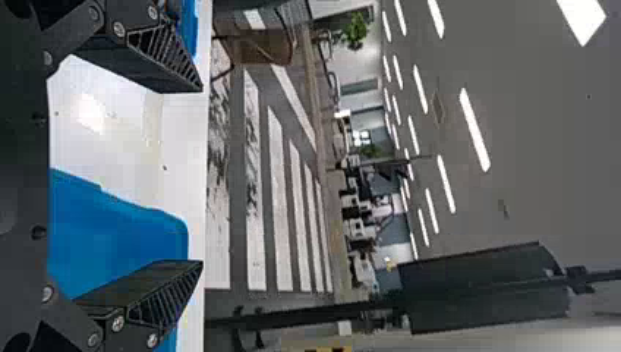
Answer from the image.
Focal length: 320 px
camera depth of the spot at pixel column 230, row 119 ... 2.79 metres
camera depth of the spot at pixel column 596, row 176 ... 2.27 metres
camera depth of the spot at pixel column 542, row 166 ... 2.97 metres
